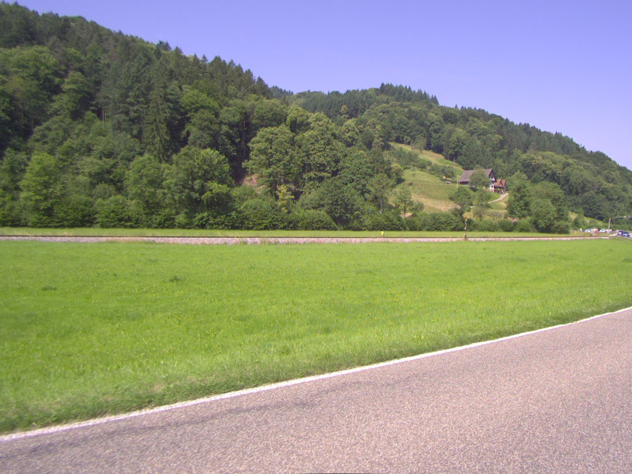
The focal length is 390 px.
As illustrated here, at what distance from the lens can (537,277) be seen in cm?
2402

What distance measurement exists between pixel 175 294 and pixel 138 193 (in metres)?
71.6

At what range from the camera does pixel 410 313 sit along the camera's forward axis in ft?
43.1

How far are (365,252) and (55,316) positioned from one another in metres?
27.0

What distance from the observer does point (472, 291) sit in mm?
19271

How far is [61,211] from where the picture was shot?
3052 inches

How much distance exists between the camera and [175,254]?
31754 millimetres

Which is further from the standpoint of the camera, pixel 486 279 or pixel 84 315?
pixel 486 279

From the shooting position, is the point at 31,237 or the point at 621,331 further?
the point at 31,237

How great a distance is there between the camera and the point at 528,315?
25.5 ft

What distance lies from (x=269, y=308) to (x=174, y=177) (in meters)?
73.3

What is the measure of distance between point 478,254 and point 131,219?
6845cm

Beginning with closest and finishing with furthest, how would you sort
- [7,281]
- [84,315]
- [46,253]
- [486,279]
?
[84,315]
[7,281]
[486,279]
[46,253]

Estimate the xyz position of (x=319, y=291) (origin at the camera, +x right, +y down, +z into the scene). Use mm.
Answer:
(199, 2532, 18915)

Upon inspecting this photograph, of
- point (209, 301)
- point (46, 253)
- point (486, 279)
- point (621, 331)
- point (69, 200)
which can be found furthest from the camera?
point (69, 200)

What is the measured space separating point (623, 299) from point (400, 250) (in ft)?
99.0

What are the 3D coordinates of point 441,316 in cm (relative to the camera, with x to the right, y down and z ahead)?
(362, 222, 1101)

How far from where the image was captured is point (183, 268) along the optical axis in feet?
78.7

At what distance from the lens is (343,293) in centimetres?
1830

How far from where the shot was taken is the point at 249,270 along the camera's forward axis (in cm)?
2403

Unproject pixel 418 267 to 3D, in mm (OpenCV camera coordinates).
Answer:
(7574, 2122, 28053)

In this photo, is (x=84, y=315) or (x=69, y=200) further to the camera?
(x=69, y=200)

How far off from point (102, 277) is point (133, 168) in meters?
68.7
